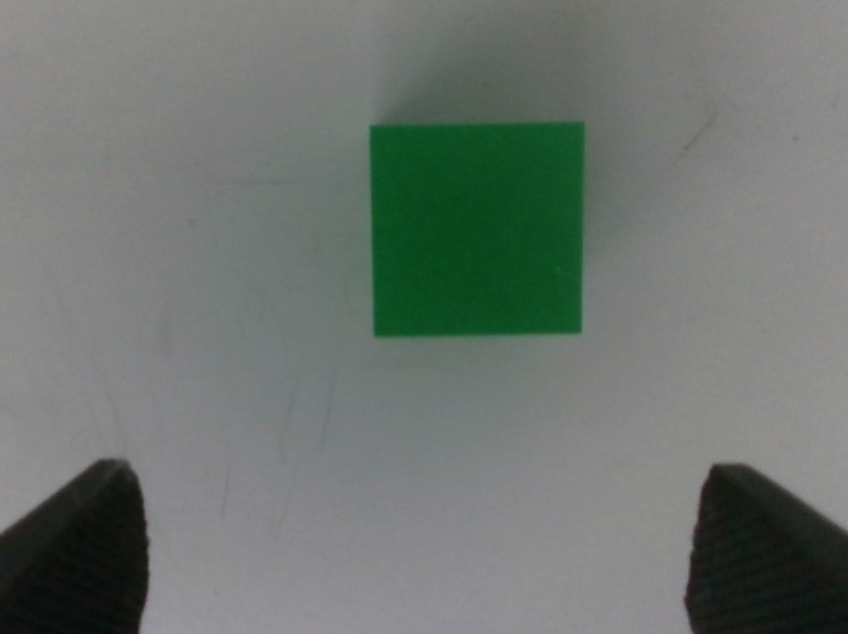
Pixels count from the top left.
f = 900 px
**Side of the green cube with respect to the end effector: left or right? Return JSON.**
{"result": "right"}

**how far forward must the claw go to be level with the green cube
I need it in centimeters. Return JSON.**
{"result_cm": 9.6}

**Which way, up or down in the wrist camera picture, should the jaws move so they point straight at the green cube? Return JSON.**
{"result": "up"}

